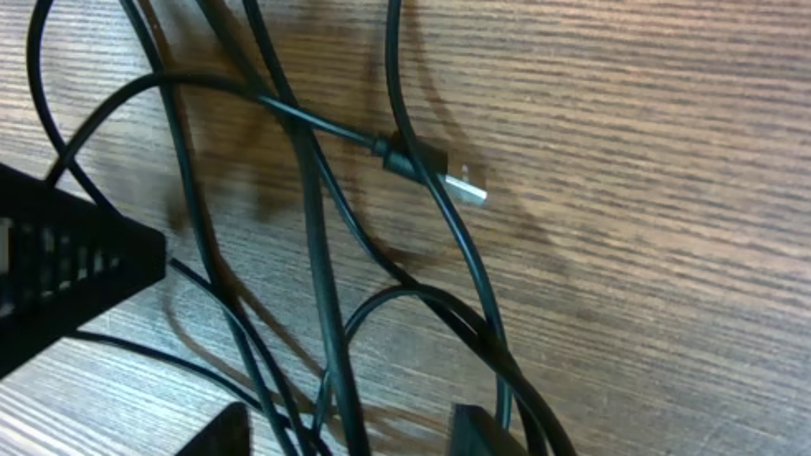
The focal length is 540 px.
<question>In 3D, how far are the fingertips from the silver-tipped plug @ (463, 185)? I need it in centimetres.</question>
<answer>8.2</answer>
